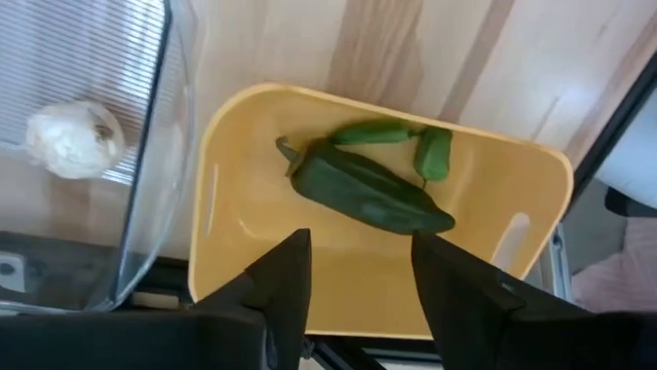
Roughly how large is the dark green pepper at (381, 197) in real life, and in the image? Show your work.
True size ≈ 13.1 cm
Edges: (281, 152), (448, 228)
Size in pixels = √((448 − 281)² + (228 − 152)²) = 183 px
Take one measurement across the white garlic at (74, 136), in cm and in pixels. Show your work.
True size ≈ 4.0 cm
Edges: (69, 103), (80, 177)
Size in pixels = √((80 − 69)² + (177 − 103)²) = 75 px
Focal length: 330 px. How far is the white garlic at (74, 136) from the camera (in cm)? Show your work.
Distance from the camera = focal length × true size ÷ size in pixels = 330 × 4.0 ÷ 75 = 17.6 cm
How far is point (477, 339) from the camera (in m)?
0.07
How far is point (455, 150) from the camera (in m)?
0.25
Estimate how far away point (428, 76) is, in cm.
22.7
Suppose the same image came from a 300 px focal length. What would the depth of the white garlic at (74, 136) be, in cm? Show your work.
Distance from the camera = focal length × true size ÷ size in pixels = 300 × 4.0 ÷ 75 = 16.0 cm
